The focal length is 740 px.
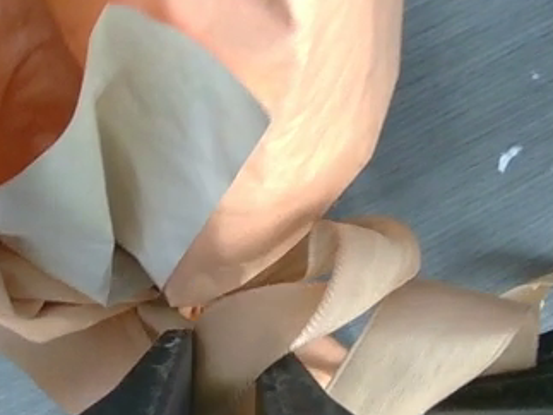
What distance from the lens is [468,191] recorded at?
248mm

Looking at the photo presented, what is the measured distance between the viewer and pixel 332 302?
135mm

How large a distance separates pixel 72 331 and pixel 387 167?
12.0 centimetres

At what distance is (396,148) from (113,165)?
128 millimetres

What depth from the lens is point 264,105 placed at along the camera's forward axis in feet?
0.348

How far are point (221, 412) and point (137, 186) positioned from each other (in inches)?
1.74

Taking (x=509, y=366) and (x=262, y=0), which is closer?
(x=262, y=0)

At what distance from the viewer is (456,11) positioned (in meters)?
0.224

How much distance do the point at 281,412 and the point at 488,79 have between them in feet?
0.546

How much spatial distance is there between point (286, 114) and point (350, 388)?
6.0 cm

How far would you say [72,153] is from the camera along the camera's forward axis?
10.6 cm

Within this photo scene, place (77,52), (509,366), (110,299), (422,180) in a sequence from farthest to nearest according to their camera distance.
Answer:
(422,180) > (509,366) > (110,299) > (77,52)

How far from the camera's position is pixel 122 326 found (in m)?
0.159

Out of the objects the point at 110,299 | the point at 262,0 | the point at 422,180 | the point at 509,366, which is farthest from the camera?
the point at 422,180

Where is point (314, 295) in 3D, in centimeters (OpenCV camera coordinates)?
(0.7, 1.6, 13.5)

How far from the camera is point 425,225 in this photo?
0.245 m

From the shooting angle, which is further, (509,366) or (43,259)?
(509,366)

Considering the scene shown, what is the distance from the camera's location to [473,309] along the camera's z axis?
6.04 inches

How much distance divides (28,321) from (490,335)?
9.2cm

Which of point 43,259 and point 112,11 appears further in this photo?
point 43,259

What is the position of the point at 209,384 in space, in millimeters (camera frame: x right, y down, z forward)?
(-12, 33, 135)

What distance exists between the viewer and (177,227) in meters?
0.124

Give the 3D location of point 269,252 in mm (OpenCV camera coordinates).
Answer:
(-1, 9, 138)
